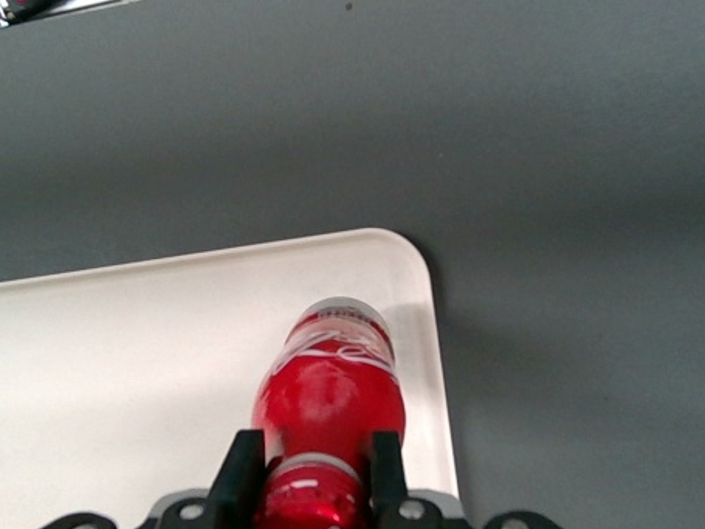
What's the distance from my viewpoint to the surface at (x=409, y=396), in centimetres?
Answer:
35
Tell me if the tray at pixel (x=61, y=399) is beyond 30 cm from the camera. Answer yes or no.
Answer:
Yes.
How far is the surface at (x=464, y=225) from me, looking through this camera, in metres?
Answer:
0.35
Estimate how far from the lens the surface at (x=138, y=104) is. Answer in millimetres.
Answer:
382
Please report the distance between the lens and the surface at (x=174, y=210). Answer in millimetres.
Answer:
376
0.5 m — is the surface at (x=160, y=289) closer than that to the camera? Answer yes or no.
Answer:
Yes.
